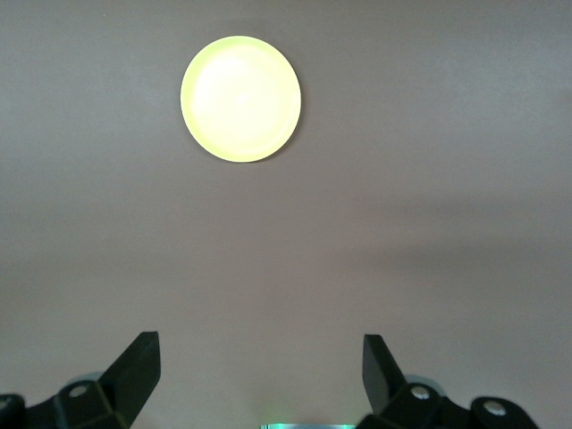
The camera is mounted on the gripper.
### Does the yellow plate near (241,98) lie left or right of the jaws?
That's left.

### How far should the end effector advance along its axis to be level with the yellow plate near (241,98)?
16 in more.

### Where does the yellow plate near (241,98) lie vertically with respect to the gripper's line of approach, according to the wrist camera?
A correction of 8 in up.

